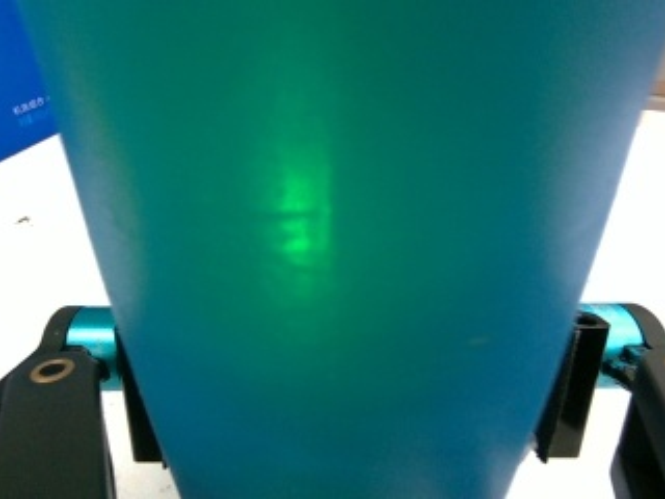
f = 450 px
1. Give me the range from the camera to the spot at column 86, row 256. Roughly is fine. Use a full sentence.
From where the picture was taken, the spot at column 86, row 256 is about 22cm away.
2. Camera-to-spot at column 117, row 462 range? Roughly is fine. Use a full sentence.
Measured from the camera, the spot at column 117, row 462 is 14cm away.
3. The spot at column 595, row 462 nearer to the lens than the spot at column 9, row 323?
yes
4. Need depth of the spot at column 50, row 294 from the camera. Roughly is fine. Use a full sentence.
The scene depth at the spot at column 50, row 294 is 20cm.
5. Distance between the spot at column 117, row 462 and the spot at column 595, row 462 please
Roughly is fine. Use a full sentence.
In the real scene, the spot at column 117, row 462 and the spot at column 595, row 462 are separated by 15cm, point to point.
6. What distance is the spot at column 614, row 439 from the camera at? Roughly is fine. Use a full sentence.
The range from the camera to the spot at column 614, row 439 is 15cm.
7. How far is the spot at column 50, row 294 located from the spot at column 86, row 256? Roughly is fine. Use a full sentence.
A straight line from the spot at column 50, row 294 to the spot at column 86, row 256 would be 3cm long.
